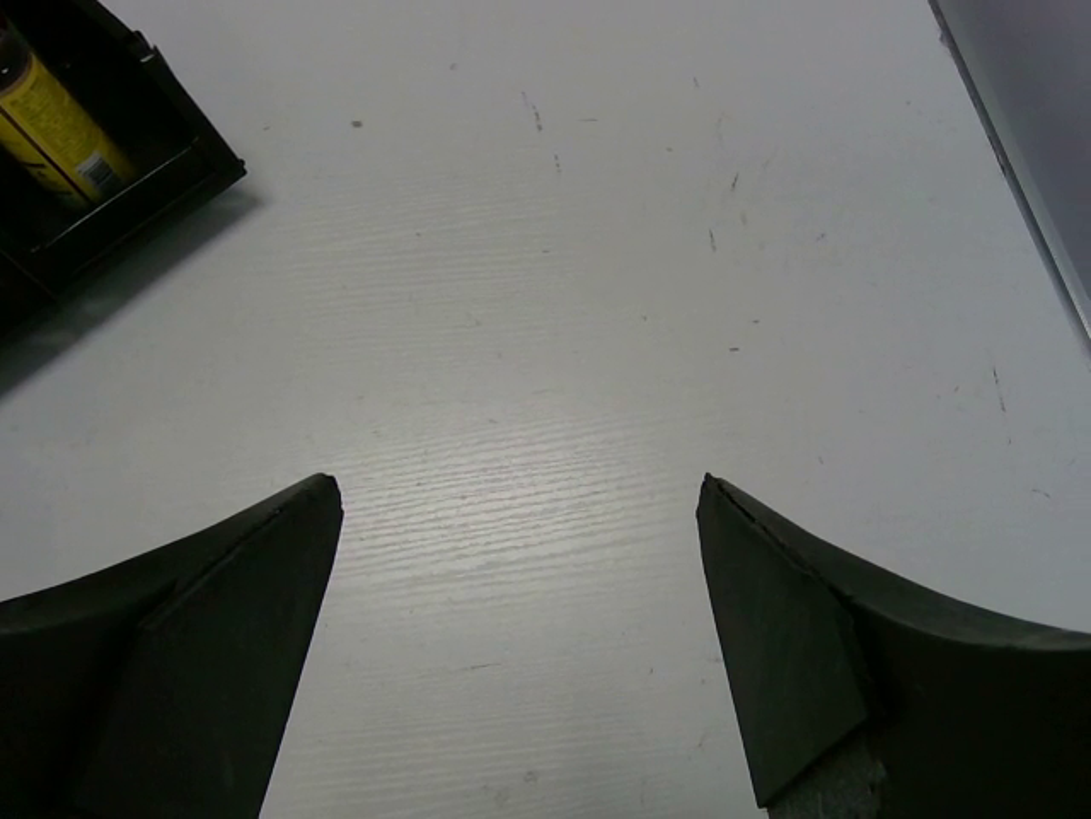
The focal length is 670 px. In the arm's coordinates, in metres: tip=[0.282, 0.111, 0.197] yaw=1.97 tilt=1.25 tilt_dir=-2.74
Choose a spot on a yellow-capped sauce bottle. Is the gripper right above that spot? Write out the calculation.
Yellow-capped sauce bottle: pixel (46, 128)
Where the gripper would land: (539, 589)
Gap right in the image ~ -0.238 m
Gap up in the image ~ 0.203 m
Image right, in the arm's axes = (cos(yaw), sin(yaw)) = (cos(1.97), sin(1.97)) = (-0.389, 0.921)
Image up, in the arm's axes = (-sin(yaw), cos(yaw)) = (-0.921, -0.389)
Move = gap right * image right + gap up * image up = -0.238 * (-0.389, 0.921) + 0.203 * (-0.921, -0.389) = (-0.094, -0.298) m
New position = tip + move = (0.282, 0.111) + (-0.094, -0.298) = (0.188, -0.187) m
Distance to move = sqrt((-0.094)**2 + (-0.298)**2) = 0.312 m
Lined up (within 0.02 m)? 0.312 >= 0.02, so no
